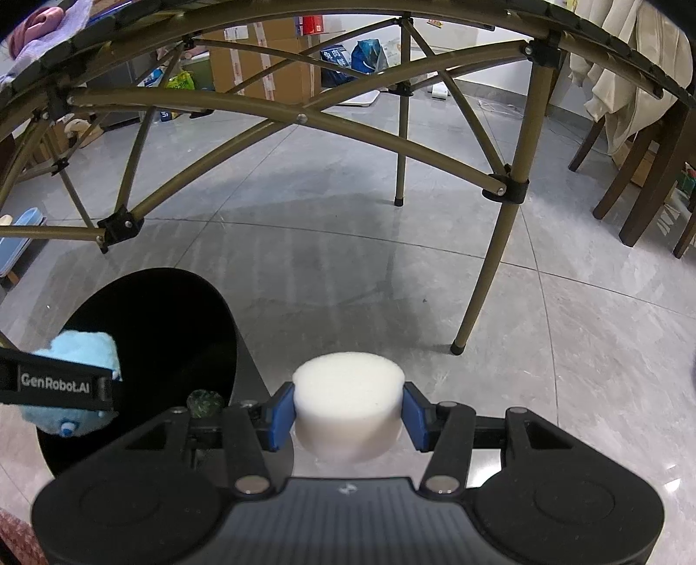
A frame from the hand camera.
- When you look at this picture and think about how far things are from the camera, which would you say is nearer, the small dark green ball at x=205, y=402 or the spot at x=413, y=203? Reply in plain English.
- The small dark green ball at x=205, y=402 is nearer.
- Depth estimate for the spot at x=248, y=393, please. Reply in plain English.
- Close to 21.6 centimeters.
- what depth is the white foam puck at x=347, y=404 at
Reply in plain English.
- Close to 12.1 centimeters.
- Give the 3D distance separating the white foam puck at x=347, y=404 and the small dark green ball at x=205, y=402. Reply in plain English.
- Approximately 36.5 centimeters.
